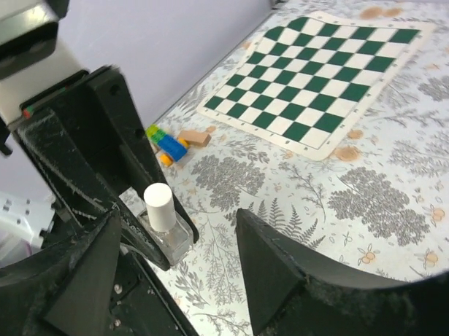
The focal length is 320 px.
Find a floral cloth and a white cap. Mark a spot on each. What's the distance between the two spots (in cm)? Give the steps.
Floral cloth: pixel (379, 205), depth ≈ 41.7 cm
White cap: pixel (157, 193), depth ≈ 17.2 cm
Offset across the image ≈ 28.0 cm
Depth offset = 41.7 - 17.2 = 24.5 cm
Distance = √(offset across the image² + depth offset²) = √(28.0² + 24.5²) = 37.2 cm
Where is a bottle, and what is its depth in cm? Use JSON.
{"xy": [166, 225], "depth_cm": 18.5}
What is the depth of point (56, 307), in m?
0.07
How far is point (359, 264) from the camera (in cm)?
38.9
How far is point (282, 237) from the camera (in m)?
0.10
